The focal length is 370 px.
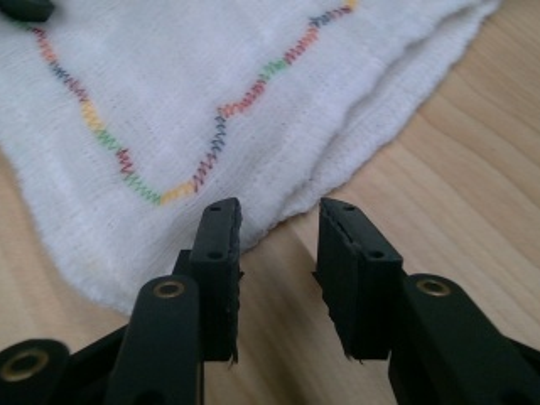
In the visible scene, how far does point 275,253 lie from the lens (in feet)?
0.375

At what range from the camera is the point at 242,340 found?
103 mm

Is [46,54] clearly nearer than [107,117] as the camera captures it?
No

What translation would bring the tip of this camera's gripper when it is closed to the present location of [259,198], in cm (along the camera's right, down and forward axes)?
(-0.5, -0.8, 0.6)

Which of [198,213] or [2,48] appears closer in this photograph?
[198,213]

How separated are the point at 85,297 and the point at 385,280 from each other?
3.26 inches

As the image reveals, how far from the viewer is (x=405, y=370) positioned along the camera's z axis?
0.067 meters

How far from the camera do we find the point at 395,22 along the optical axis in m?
0.151

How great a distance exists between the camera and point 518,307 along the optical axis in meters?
0.117

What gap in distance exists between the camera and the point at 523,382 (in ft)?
0.161

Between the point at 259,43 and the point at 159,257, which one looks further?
the point at 259,43

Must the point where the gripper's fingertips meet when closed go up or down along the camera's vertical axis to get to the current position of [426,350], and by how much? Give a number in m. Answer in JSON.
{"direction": "down", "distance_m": 0.016}

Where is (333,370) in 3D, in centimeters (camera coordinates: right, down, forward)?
(1.7, 4.7, 10.3)

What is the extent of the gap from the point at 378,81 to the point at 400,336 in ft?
0.336

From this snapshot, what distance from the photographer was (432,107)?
0.145 metres

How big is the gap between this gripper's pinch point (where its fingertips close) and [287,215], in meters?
0.008

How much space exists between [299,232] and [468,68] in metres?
0.103

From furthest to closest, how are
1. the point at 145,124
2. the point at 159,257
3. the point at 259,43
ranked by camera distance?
the point at 259,43 > the point at 145,124 > the point at 159,257

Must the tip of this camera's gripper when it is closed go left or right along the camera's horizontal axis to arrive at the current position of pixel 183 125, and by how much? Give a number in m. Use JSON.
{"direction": "left", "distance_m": 0.031}

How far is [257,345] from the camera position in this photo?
4.07 inches

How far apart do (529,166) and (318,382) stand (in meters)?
0.109

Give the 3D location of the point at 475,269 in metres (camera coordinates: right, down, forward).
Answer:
(0.065, 0.021, 0.120)

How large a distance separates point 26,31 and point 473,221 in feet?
0.585

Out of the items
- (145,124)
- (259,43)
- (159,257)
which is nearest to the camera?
(159,257)

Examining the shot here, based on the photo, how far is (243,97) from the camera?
0.129 meters

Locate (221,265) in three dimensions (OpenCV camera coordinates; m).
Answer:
(-0.009, 0.012, 0.067)

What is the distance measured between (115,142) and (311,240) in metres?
0.065
